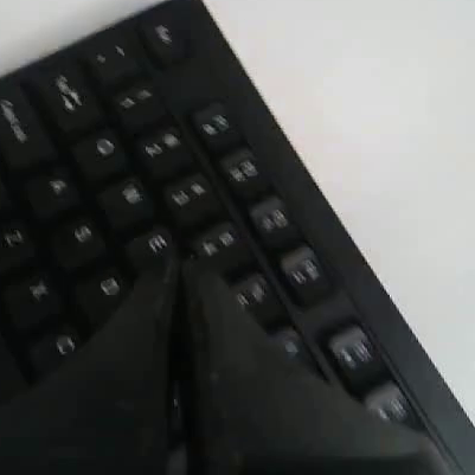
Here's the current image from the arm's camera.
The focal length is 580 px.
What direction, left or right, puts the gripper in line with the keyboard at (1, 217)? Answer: Left
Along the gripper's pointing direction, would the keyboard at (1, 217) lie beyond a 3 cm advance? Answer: Yes
